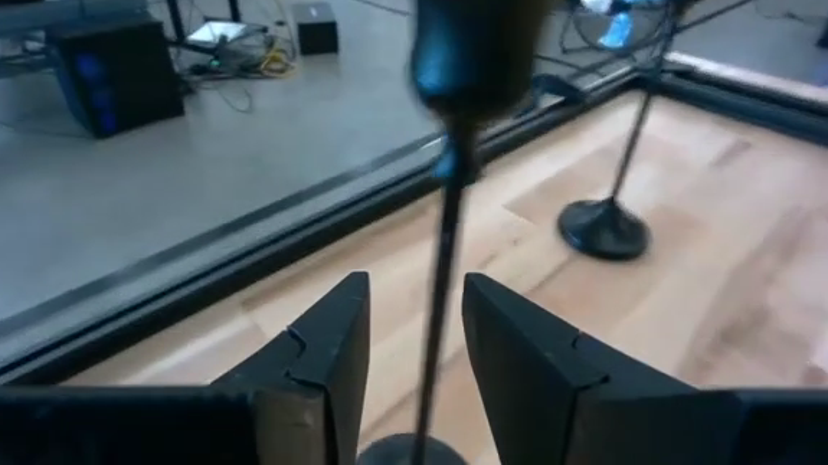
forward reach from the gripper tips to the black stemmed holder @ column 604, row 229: 9.4 inches
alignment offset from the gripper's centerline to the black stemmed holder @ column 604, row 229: Right by 6.5 inches, down by 3.1 inches
